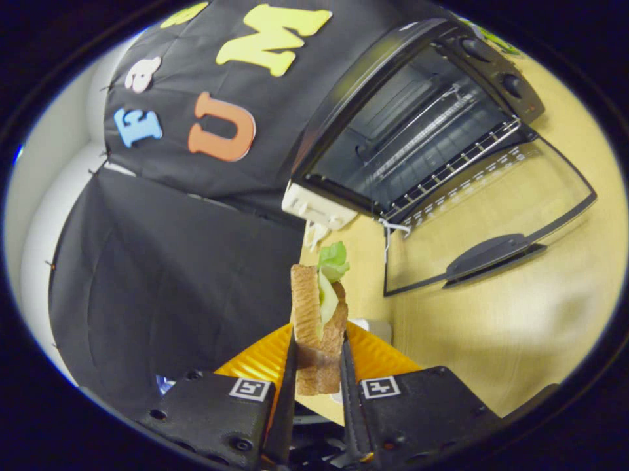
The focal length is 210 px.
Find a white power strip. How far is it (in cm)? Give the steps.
Pixel: (316, 206)
Opposite edges: (284, 195), (350, 221)
Size in the image = sqrt((350 - 284)**2 + (221 - 195)**2) = 71 px
Actual size ~ 14.4 cm
Distance from the camera = focal length * actual size / size in the image = 210 * 14.4 / 71 = 42.6 cm
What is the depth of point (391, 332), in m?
0.241
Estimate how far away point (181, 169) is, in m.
0.711
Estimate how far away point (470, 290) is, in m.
0.172
